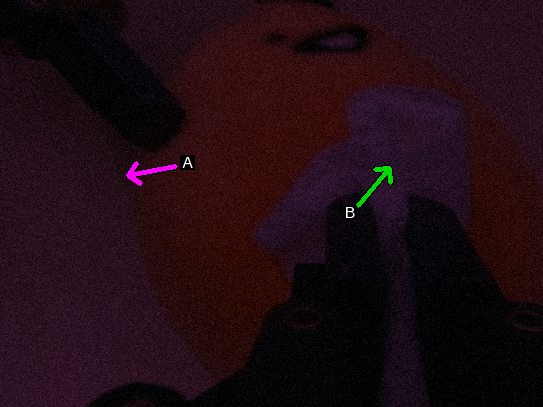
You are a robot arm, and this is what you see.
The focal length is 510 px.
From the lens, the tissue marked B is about 10 centimeters away.
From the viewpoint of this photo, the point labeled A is 25 centimeters away.
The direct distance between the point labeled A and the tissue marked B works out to 18 centimeters.
